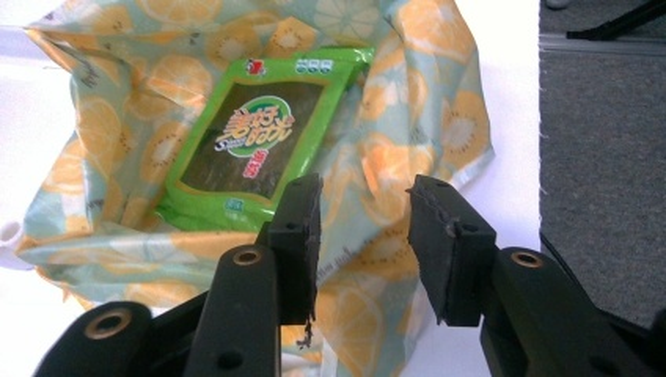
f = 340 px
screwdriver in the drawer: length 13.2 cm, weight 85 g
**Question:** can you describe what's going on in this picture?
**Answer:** a snack packet is lying on a crumpled cloth printed with fruit slices, which is spread on a white surface. two black gripper fingers reach in from the bottom of the view. dark carpet shows off to the right.

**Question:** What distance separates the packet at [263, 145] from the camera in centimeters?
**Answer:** 21.9 cm or so.

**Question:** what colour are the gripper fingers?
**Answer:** they're black.

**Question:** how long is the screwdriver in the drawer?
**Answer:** it's 13.2 cm long.

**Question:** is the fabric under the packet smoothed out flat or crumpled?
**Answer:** it's crumpled, with plenty of folds and creases.

